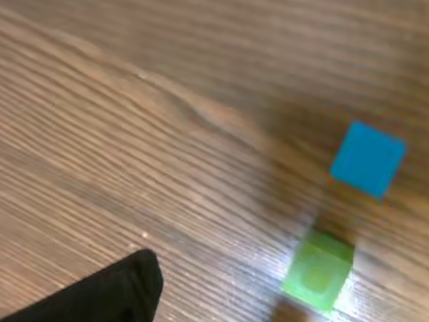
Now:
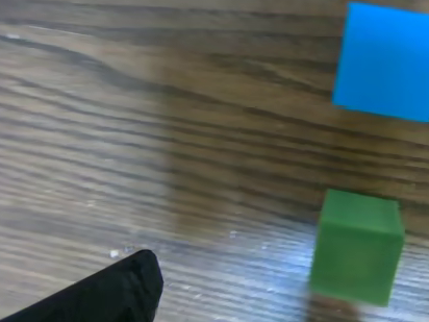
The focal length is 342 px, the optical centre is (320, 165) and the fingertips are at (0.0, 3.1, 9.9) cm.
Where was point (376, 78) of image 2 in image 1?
[357, 166]
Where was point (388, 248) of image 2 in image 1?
[340, 272]
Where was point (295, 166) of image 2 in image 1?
[295, 207]
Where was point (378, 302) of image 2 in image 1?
[324, 311]
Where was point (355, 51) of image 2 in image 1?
[350, 147]
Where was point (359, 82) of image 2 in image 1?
[347, 166]
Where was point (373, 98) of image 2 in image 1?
[353, 176]
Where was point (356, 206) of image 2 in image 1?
[327, 243]
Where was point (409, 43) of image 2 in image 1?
[380, 152]
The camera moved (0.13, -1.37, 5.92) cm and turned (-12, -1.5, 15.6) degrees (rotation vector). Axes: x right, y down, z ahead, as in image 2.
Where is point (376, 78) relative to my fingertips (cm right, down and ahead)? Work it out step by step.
Same point in image 1: (357, 166)
Lens distortion: small
Without the rotation = (357, 166) rotated by (12, 1.5, -15.6) degrees = (356, 82)
Disparity in x = 356 - 376 = -20 px
Pixels from centre = 356 - 320 = 36 px
Depth = (focal length · move right - pixels from centre · move ahead) / disparity = (342 · 0.13 - 36 · 5.92) / (-20) = (44.46 - 213.12) / (-20) = -168.66 / (-20) = 8.4 cm
Right of the camera = (x - centre x) · depth / focal length = (376 - 320) · 8.4 / 342 = 1.4 cm
Down from the camera = (y - centre y) · depth / focal length = (78 - 165) · 8.4 / 342 = -2.1 cm
Offset = (right, down, depth) - fingertips = (1.4, -2.1, 8.4) - (0.0, 3.1, 9.9) = (1.4, -5.2, -1.5) cm
Would the fingertips close on that exact spot? no
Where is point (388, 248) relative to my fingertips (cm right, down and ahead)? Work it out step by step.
Same point in image 1: (340, 272)
Lens distortion: small
Without the rotation = (340, 272) rotated by (12, 1.5, -15.6) degrees = (366, 188)
Disparity in y = 188 - 248 = -60 px
Pixels from centre = 188 - 165 = 23 px
Depth = (focal length · move down - pixels from centre · move ahead) / disparity = (342 · (-1.37) - 23 · 5.92) / (-60) = (-468.54 - 136.16) / (-60) = -604.7 / (-60) = 10.1 cm
Right of the camera = (x - centre x) · depth / focal length = (388 - 320) · 10.1 / 342 = 2.0 cm
Down from the camera = (y - centre y) · depth / focal length = (248 - 165) · 10.1 / 342 = 2.5 cm
Offset = (right, down, depth) - fingertips = (2.0, 2.5, 10.1) - (0.0, 3.1, 9.9) = (2.0, -0.6, 0.2) cm
Would the fingertips close on that exact spot? yes
